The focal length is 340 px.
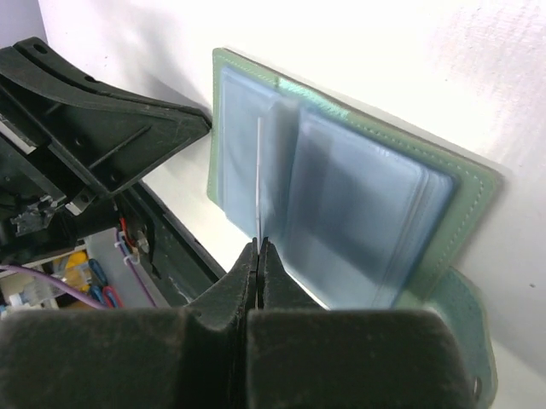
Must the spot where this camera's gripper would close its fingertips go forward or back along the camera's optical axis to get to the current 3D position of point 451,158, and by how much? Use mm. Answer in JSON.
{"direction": "back", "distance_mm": 35}

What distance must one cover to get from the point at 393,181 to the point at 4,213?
0.903 feet

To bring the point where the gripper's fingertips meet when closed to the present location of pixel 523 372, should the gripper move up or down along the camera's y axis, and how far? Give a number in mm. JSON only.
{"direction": "down", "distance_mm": 41}

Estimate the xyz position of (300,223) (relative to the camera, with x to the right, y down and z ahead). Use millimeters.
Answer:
(13, 9, 172)

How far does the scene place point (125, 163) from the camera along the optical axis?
0.223 metres

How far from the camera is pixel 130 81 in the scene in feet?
1.007

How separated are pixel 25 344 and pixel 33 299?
0.953 metres

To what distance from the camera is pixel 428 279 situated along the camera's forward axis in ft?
0.437

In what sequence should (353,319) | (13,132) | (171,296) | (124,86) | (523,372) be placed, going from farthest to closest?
(171,296), (124,86), (13,132), (523,372), (353,319)

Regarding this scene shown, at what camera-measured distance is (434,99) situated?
0.375 feet

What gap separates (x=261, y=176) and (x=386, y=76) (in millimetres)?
80

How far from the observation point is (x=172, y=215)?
339 millimetres

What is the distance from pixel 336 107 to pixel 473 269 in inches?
3.25

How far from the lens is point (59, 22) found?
41.7 cm

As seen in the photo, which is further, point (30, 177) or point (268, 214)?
point (30, 177)

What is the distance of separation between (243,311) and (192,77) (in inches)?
7.49

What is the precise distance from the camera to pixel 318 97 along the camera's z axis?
14.7 cm

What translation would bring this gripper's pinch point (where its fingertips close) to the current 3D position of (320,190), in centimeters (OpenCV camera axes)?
(2.7, -2.7, 0.5)

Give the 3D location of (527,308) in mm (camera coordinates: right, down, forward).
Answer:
(86, 35, 112)

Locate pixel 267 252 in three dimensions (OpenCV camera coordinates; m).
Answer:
(-0.003, 0.018, 0.129)

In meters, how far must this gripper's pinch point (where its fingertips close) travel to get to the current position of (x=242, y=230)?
0.073

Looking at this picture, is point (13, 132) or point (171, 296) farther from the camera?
point (171, 296)

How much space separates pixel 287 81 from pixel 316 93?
17 millimetres

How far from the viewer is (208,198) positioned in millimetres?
260

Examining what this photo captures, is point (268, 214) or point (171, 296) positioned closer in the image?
point (268, 214)

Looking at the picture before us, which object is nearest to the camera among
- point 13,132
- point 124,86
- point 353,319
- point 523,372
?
point 353,319

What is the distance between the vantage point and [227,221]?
0.250 meters
